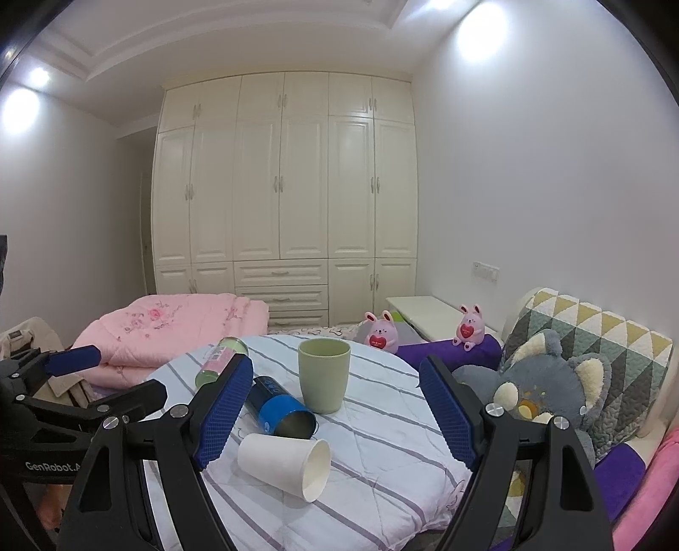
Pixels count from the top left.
How much further from the lens than the surface at column 261, row 331 is the surface at column 228, row 148?
Answer: Approx. 0.451 meters
Who's closer to the camera, the surface at column 219, row 335 or the surface at column 199, row 368?
Answer: The surface at column 199, row 368
Between the surface at column 501, row 126 and the surface at column 138, row 402, which is further from where the shot was taken?
Answer: The surface at column 501, row 126
Find the real distance, not the image one, between the surface at column 501, row 126 and the surface at column 219, row 335.
Answer: Approx. 1.756 meters
distance the surface at column 416, row 223 and the surface at column 138, row 402
Answer: Approx. 2.326 meters
Determine the distance from the surface at column 199, row 368 to the surface at column 261, row 331.
Answer: Approx. 0.927 meters
Please tell me the depth of the surface at column 416, row 223 as seen from the camera.
Answer: Approx. 2.175 meters
